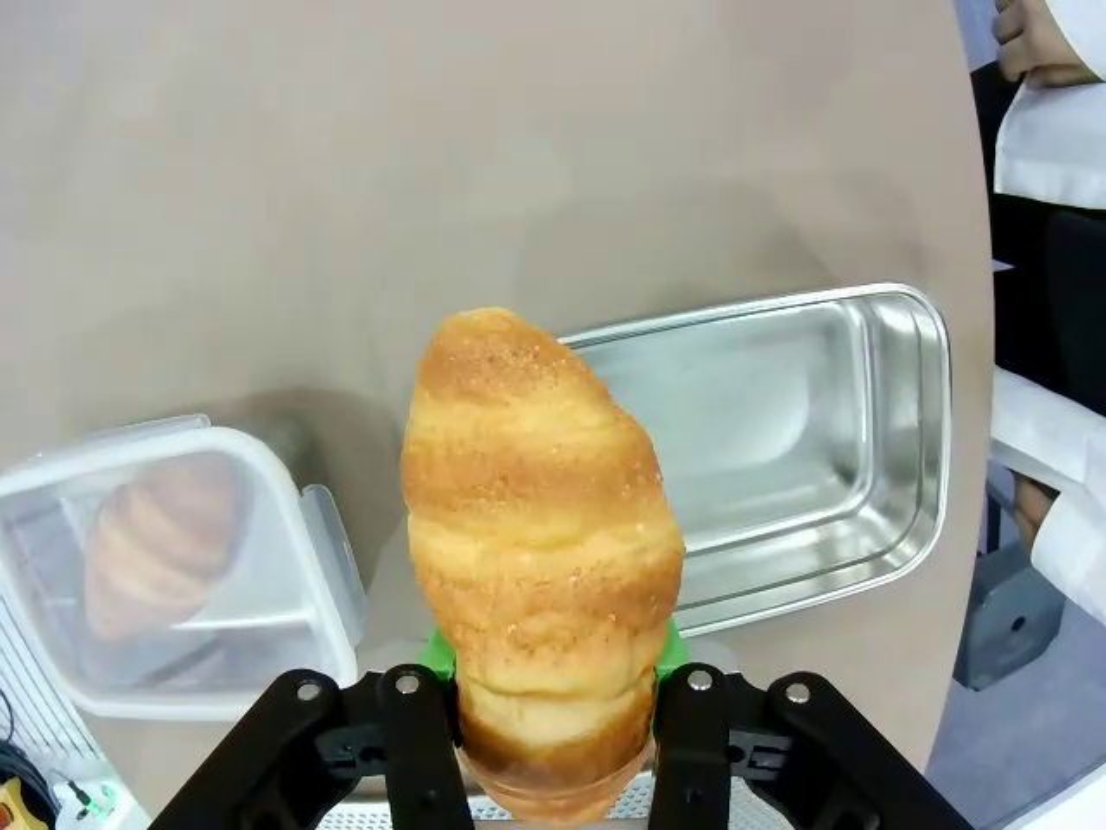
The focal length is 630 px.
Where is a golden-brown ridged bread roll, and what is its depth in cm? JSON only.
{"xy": [536, 555], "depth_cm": 9.9}
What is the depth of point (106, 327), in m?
0.246
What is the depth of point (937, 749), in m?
1.565
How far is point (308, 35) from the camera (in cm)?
21.5
